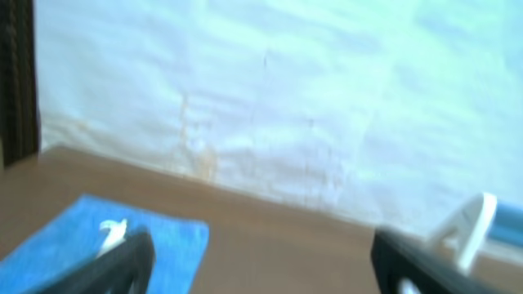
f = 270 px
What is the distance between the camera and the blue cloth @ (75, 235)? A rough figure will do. Roughly 19 in.
